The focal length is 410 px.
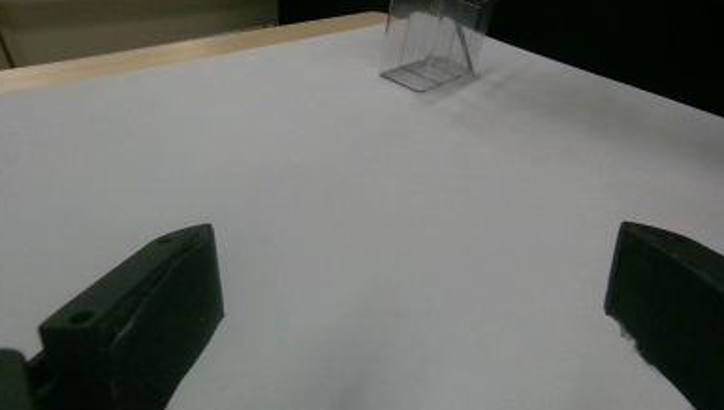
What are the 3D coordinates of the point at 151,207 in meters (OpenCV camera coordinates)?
(-0.123, 0.002, 0.241)

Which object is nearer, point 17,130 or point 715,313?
point 715,313

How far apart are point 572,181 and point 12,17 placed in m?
1.50

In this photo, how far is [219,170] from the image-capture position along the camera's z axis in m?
0.28

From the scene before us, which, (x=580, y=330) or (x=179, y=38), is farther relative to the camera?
(x=179, y=38)

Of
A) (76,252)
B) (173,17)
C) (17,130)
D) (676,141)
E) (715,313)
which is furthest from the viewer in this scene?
(173,17)

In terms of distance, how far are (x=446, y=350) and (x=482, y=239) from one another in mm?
90

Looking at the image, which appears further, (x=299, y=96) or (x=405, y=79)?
(x=405, y=79)

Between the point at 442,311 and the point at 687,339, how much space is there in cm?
14.8

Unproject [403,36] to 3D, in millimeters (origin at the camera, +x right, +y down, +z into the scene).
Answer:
(42, -170, 414)

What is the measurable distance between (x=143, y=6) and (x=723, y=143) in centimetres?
163.1

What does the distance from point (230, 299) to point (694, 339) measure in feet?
0.59

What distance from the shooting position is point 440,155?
336 millimetres

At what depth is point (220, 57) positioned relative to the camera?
0.43 m

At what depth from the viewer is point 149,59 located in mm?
448

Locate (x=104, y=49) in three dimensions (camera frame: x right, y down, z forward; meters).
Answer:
(-0.860, -0.518, 1.389)

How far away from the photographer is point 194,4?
1.57 meters

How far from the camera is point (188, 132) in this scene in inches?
12.19

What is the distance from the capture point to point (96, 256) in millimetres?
209

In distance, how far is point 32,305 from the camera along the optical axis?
183 millimetres

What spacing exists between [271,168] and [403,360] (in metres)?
0.16

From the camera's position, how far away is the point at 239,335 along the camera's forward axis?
7.28 inches

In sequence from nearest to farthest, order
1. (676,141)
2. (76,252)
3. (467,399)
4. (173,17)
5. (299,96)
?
(467,399) < (76,252) < (299,96) < (676,141) < (173,17)
